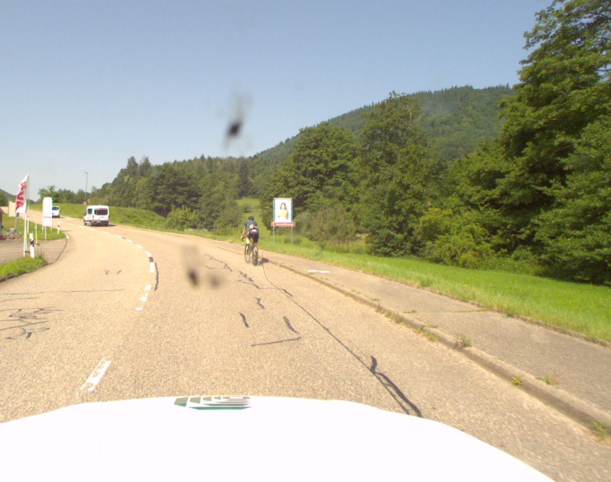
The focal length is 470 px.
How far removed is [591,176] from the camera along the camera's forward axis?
95.1 feet

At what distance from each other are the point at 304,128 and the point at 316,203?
13.7 m

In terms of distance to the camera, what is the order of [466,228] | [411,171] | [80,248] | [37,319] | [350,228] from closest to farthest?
[37,319] < [80,248] < [466,228] < [411,171] < [350,228]

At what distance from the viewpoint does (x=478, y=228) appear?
38898mm

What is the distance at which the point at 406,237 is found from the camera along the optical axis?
48.8 m

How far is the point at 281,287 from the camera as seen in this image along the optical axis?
10885mm

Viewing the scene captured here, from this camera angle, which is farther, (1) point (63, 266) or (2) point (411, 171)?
(2) point (411, 171)

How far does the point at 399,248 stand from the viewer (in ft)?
170

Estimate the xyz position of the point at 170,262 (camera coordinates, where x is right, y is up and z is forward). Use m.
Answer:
(-5.04, -0.81, 16.73)

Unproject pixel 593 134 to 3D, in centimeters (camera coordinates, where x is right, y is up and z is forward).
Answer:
(1567, 602, 3008)

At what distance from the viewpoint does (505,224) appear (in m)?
39.0

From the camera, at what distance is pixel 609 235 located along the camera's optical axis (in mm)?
27142

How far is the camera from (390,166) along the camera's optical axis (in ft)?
171

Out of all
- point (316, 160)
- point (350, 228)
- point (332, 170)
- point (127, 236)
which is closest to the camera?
point (127, 236)

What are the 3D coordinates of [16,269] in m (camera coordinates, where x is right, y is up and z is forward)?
(-8.72, -0.88, 12.69)

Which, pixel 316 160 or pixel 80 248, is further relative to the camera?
pixel 316 160

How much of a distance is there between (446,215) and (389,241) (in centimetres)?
873

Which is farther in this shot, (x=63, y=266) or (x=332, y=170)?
(x=332, y=170)

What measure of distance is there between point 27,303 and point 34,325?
7.16ft

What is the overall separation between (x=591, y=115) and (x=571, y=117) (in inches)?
50.3

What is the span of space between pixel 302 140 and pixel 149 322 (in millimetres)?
71700

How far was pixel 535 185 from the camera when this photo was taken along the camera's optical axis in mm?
37073

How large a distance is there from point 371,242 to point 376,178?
30.4 feet
